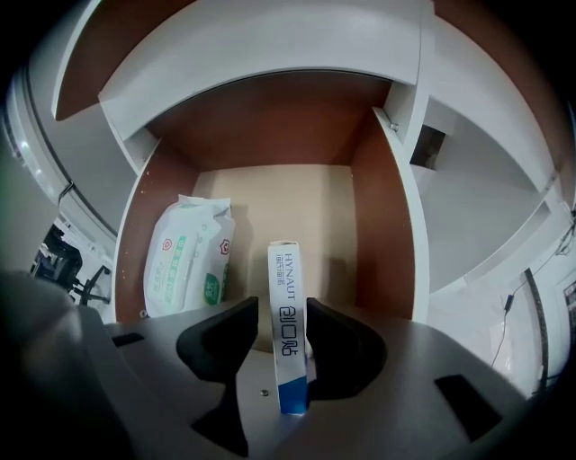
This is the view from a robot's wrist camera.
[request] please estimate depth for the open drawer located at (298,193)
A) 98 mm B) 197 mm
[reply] B
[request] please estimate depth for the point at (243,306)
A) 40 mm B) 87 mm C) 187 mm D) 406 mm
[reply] B
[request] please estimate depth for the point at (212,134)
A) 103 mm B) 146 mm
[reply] B
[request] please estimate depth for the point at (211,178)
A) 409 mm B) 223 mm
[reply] B
